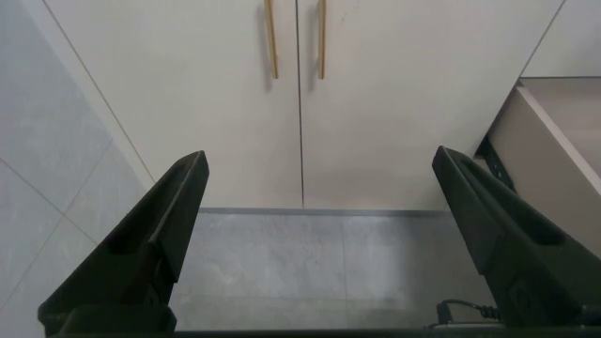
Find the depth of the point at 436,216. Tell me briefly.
The range from the camera to the point at 436,216 is 98.2 centimeters.

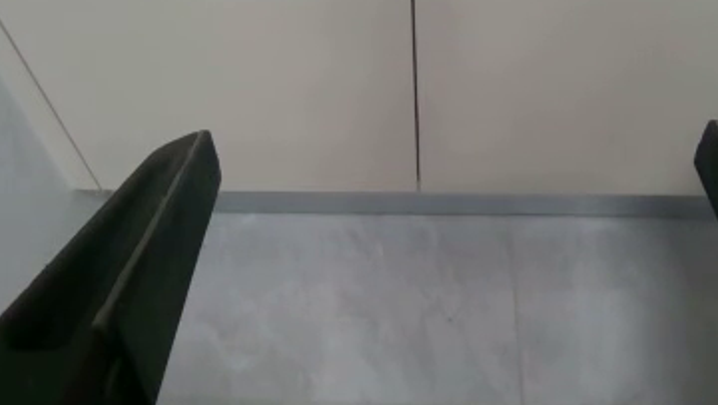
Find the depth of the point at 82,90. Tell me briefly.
The range from the camera to the point at 82,90 is 68.1 centimeters.

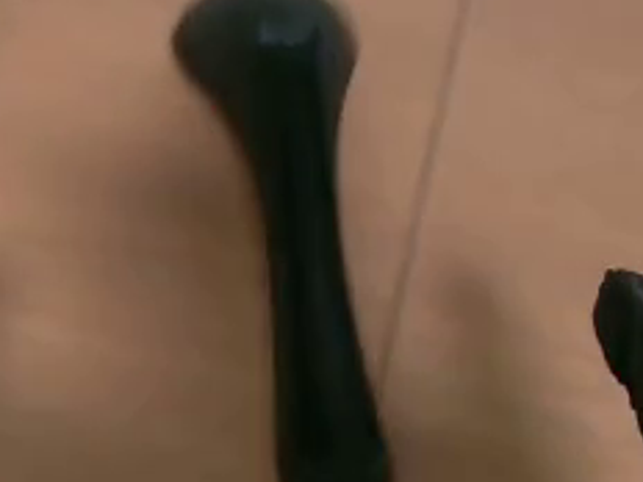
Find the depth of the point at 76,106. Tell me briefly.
The range from the camera to the point at 76,106 is 22.9 centimeters.

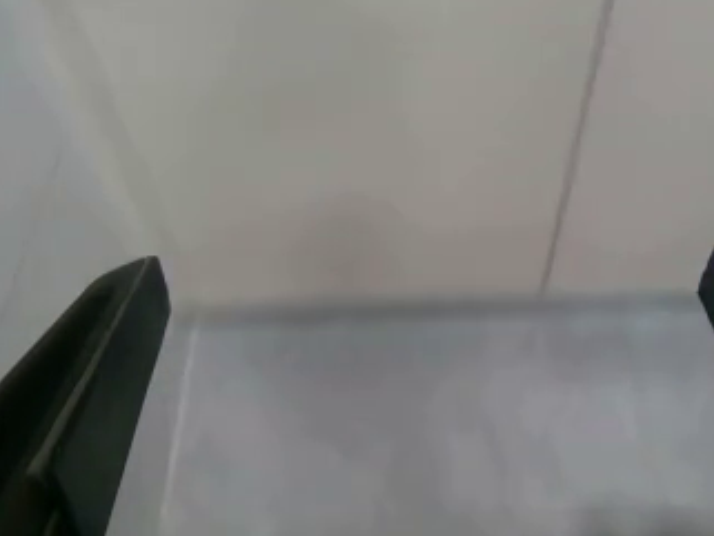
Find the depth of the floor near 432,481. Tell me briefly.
The range from the camera to the floor near 432,481 is 78.4 centimeters.

